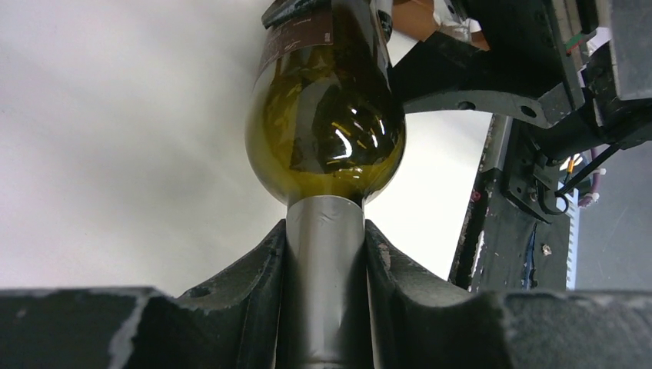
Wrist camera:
the bottle at <327, 122> less than 8 cm from the end effector fingertips

yes

